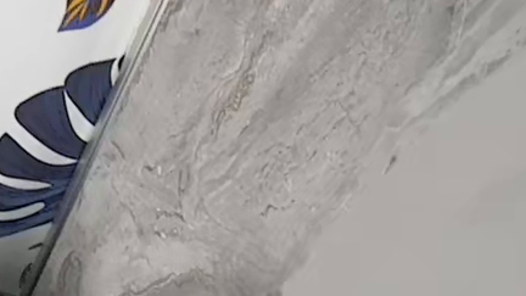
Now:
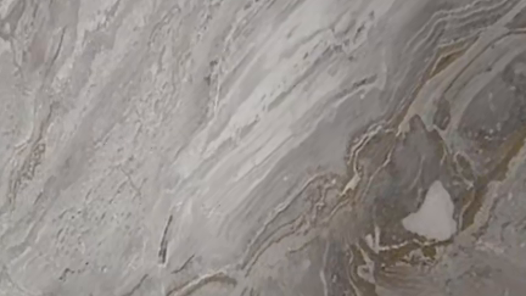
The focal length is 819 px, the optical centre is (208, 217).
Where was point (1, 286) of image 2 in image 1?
[197, 218]
